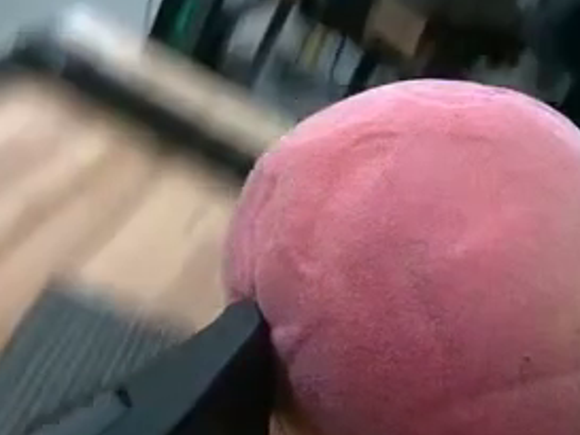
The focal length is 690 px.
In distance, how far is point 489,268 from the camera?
8.8cm

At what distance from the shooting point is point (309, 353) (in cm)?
9.4

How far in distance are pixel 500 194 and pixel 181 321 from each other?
1.529 ft

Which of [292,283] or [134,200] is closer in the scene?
[292,283]

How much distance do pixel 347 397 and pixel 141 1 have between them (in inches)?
133.89

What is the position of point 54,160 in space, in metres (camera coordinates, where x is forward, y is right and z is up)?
(0.633, -0.199, 0.050)

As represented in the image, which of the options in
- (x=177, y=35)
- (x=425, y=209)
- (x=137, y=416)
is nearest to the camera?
(x=137, y=416)

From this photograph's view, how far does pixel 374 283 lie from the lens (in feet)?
0.299

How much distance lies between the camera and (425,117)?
0.324 feet

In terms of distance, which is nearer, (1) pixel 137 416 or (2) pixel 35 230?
(1) pixel 137 416

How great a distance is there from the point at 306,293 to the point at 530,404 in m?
0.033

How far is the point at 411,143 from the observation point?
0.097 metres

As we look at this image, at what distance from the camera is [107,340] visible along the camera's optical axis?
494 mm

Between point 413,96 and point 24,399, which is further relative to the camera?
point 24,399

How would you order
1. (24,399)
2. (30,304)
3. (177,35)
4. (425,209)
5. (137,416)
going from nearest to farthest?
1. (137,416)
2. (425,209)
3. (24,399)
4. (30,304)
5. (177,35)

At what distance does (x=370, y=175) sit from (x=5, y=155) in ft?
1.870

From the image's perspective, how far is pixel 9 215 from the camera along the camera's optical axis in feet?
1.822

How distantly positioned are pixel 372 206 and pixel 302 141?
1.7 centimetres

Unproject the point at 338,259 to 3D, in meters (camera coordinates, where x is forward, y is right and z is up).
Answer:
(0.094, 0.007, -0.006)

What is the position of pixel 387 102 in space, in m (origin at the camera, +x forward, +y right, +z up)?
(0.104, 0.015, 0.017)

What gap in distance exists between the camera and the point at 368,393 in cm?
9.0

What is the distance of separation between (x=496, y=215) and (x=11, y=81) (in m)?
0.687

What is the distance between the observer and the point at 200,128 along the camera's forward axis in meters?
0.767
